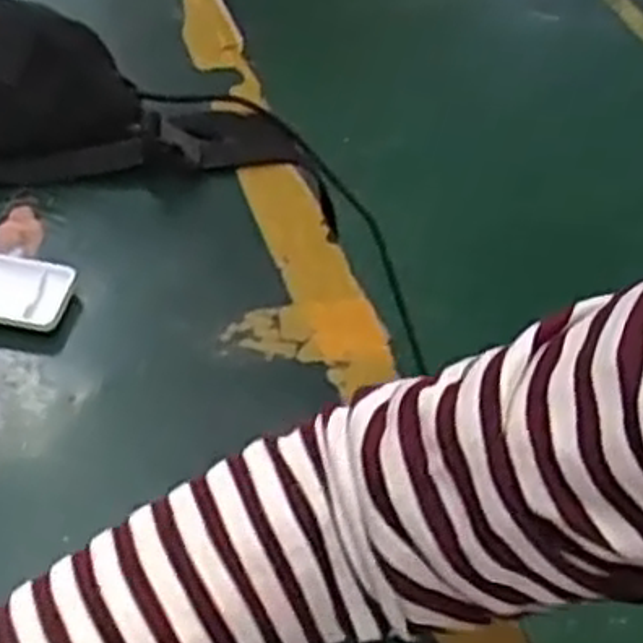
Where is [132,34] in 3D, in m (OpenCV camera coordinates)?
(-0.165, -0.250, 0.931)

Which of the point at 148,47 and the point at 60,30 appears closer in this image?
the point at 60,30

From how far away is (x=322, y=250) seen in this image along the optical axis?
655 millimetres

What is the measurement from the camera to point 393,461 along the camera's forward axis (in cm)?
33.8

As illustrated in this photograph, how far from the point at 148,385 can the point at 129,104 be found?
0.738 feet

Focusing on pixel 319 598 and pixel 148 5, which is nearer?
pixel 319 598

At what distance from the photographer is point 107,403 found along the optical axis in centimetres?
56.8

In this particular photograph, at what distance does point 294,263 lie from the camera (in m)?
0.641

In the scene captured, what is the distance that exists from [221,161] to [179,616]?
0.407 meters

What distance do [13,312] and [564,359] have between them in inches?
14.42

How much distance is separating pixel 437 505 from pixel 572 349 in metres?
0.066

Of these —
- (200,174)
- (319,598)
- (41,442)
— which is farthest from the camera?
(200,174)

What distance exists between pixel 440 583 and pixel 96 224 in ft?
1.252

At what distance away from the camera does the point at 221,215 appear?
0.674 meters

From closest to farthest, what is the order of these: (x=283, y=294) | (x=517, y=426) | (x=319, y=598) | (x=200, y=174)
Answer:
(x=517, y=426), (x=319, y=598), (x=283, y=294), (x=200, y=174)

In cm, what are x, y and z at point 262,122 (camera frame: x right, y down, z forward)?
(-4.1, -13.6, 73.0)

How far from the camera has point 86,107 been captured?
0.696 m

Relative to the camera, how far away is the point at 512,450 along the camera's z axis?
0.321 m

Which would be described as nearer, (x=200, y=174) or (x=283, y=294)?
(x=283, y=294)

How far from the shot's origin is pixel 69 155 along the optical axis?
684mm

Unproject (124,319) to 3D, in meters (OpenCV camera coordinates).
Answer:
(-0.113, -0.001, 0.604)

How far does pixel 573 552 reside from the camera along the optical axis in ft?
1.064

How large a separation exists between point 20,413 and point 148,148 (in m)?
0.214
